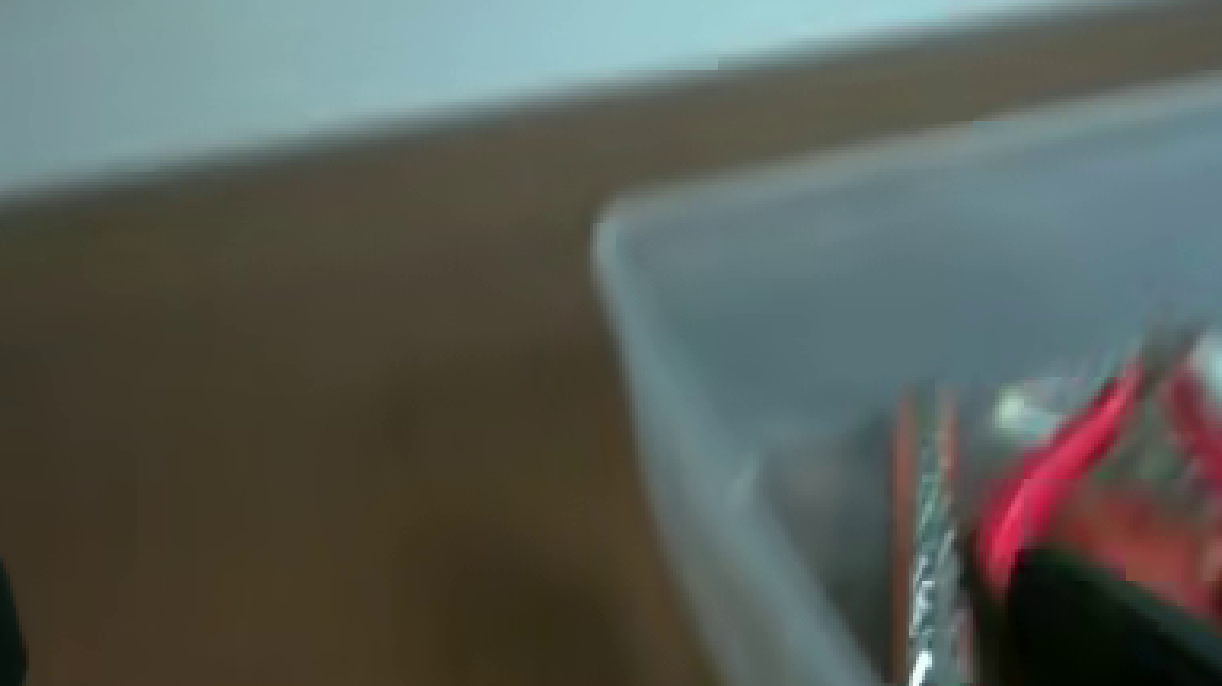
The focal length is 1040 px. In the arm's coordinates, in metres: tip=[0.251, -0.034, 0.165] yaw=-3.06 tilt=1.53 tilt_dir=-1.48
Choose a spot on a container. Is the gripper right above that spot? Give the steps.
Container: pixel (993, 177)
Going straight down, the gripper lands: below the image
Gap right in the image ≈ 0.139 m
Gap up in the image ≈ 0.221 m
Image right, in the arm's axes = (cos(yaw), sin(yaw)) = (cos(-3.06), sin(-3.06)) = (-0.997, -0.082)
Image up, in the arm's axes = (-sin(yaw), cos(yaw)) = (0.082, -0.997)
Move = gap right × image right + gap up × image up = 0.139 × (-0.997, -0.082) + 0.221 × (0.082, -0.997) = (-0.120, -0.232) m
Target = tip + move = (0.251, -0.034) + (-0.120, -0.232) = (0.131, -0.266) m
Length of the move = √((-0.120)² + (-0.232)²) = 0.261 m
Lined up (within 0.02 m)? 0.261 ≥ 0.02, so no
